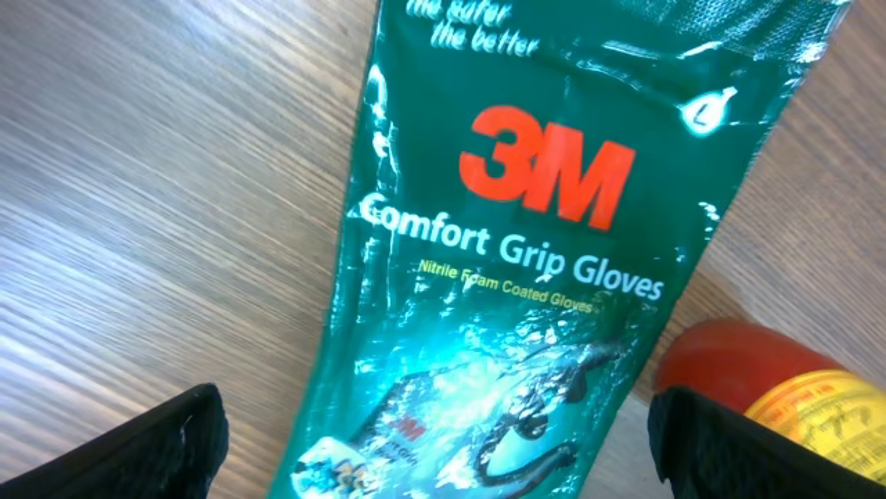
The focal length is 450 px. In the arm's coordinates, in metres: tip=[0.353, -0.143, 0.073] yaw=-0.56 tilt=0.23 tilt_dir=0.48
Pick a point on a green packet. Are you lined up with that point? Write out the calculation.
Green packet: at (568, 118)
Going straight down, the gripper lands at: (419, 295)
Error right in the image: about 0.050 m
Error up in the image: about 0.061 m
Image right, in the arm's axes = (cos(yaw), sin(yaw)) = (cos(-0.56), sin(-0.56)) = (0.847, -0.531)
Image up, in the arm's axes = (-sin(yaw), cos(yaw)) = (0.531, 0.847)
Move = error right * image right + error up * image up = 0.050 * (0.847, -0.531) + 0.061 * (0.531, 0.847) = (0.075, 0.025) m
Target = tip + move = (0.353, -0.143) + (0.075, 0.025) = (0.428, -0.118) m
Distance to move = sqrt(0.075^2 + 0.025^2) = 0.079 m
Lined up (within 0.02 m)? 0.079 >= 0.02, so no
